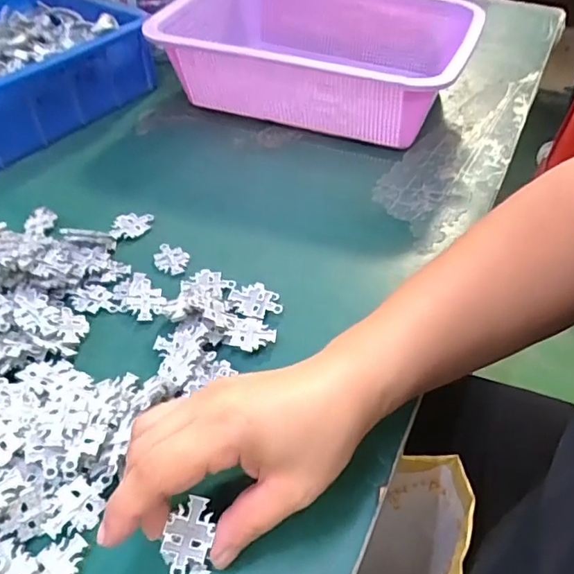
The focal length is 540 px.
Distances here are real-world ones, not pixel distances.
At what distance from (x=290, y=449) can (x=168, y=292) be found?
0.203 m

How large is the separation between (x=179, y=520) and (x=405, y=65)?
0.598 m

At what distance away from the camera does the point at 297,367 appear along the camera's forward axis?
277 millimetres

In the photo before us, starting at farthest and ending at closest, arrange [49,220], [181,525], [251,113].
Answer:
[251,113] → [49,220] → [181,525]

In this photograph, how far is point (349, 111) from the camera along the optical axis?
51.7cm

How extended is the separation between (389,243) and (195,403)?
25.7 cm

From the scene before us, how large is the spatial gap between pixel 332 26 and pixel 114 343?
0.502m

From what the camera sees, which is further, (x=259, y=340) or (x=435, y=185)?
(x=435, y=185)

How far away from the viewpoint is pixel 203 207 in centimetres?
49.4

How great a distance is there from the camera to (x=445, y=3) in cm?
60.6

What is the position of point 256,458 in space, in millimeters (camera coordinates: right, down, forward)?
(-13, 76, 236)

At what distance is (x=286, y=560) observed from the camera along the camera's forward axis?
0.857ft

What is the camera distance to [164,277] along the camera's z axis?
1.361ft

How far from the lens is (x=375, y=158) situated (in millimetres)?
539

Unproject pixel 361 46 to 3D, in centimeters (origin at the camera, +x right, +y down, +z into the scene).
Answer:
(9.2, -28.6, 68.4)

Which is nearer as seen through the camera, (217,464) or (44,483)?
(217,464)

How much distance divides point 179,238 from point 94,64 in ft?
0.776

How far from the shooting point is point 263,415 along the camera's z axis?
0.756 ft

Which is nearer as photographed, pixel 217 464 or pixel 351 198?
pixel 217 464

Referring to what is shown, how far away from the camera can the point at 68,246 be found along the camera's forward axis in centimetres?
42.4

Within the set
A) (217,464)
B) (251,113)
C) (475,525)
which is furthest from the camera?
(251,113)

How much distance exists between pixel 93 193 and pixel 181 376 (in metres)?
0.236

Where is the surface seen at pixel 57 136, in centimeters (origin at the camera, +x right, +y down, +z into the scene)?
(-21.7, -14.0, 55.9)
